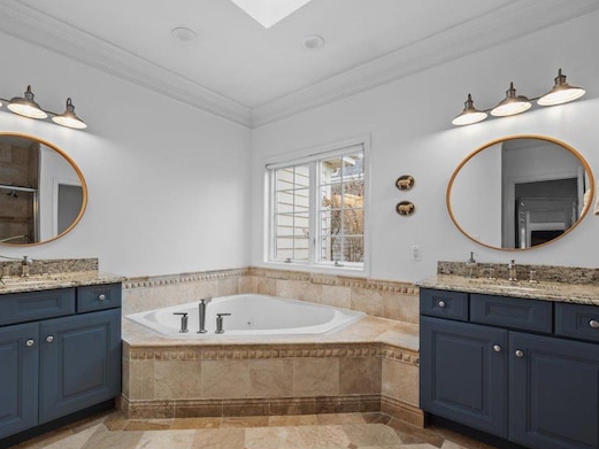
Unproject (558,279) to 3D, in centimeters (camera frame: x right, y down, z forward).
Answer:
(166, 36, 224)

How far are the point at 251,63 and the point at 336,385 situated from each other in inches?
105

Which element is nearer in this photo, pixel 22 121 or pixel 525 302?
pixel 525 302

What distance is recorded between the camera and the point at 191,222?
328 cm

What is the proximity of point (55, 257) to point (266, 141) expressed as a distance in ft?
7.82

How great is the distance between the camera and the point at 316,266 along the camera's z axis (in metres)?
3.40

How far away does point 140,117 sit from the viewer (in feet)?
9.46

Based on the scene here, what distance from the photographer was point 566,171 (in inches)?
88.9

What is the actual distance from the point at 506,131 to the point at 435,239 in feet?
2.96

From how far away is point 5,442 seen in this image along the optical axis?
5.70 feet

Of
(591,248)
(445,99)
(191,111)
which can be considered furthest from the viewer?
(191,111)

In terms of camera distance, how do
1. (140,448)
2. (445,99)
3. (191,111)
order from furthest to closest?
(191,111) > (445,99) > (140,448)

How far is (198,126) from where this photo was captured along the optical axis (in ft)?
11.0

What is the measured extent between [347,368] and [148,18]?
280cm

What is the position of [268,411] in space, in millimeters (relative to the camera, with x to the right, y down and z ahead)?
(-216, 1277, 2213)

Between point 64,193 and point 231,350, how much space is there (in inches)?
68.0

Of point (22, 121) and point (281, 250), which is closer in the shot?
point (22, 121)

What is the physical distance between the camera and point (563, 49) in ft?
7.46

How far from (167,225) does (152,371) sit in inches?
54.2

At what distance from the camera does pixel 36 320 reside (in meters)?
1.83

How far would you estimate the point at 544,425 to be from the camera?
5.80 feet

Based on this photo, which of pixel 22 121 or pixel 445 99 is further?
pixel 445 99

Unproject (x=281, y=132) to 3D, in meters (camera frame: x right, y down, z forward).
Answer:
(-0.22, -1.03, 3.69)
